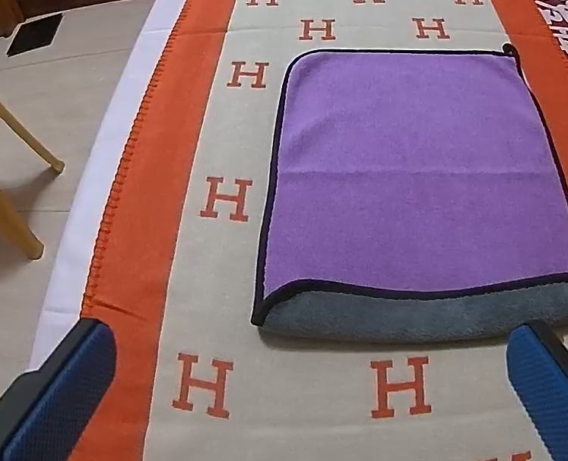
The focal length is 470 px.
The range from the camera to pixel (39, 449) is 7.5 cm.
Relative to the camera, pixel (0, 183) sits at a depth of 146.9 cm.
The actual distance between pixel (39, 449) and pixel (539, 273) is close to 39.3 cm.
